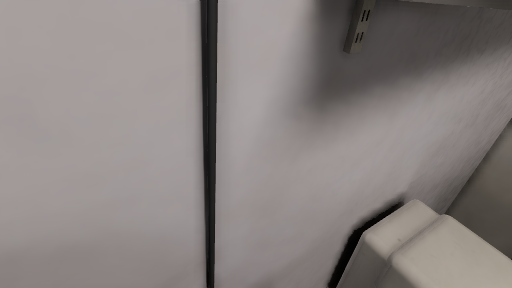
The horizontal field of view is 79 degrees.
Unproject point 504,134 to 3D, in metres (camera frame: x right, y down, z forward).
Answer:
(1.248, -0.048, 1.561)

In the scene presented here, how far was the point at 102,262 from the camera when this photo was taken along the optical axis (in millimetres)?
441

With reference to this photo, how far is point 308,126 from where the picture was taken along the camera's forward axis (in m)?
0.549

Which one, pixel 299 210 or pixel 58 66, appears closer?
pixel 58 66

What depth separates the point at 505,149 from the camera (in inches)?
62.09

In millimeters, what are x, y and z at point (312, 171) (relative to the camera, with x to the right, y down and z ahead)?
(118, 58, 650)

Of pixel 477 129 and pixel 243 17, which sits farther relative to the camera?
pixel 477 129

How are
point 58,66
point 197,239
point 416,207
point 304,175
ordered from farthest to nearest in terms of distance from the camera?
point 416,207
point 304,175
point 197,239
point 58,66

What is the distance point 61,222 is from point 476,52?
0.969m

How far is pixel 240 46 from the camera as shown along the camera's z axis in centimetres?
37.3

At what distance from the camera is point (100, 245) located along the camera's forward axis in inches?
16.56

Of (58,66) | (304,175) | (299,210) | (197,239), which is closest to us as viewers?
(58,66)

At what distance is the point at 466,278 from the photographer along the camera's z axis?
85.4cm

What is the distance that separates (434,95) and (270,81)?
57.5 centimetres

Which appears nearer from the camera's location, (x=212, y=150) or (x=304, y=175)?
(x=212, y=150)

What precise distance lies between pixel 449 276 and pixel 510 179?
3.577 feet

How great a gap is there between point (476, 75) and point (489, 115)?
460mm

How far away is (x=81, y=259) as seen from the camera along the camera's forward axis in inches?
16.33

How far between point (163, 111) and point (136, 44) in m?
0.084

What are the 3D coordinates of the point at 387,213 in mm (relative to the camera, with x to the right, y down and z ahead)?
(497, 263, 1175)

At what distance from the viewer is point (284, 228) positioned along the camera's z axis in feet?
2.379

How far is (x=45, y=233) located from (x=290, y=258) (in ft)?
2.081

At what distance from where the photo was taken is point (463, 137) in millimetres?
1199
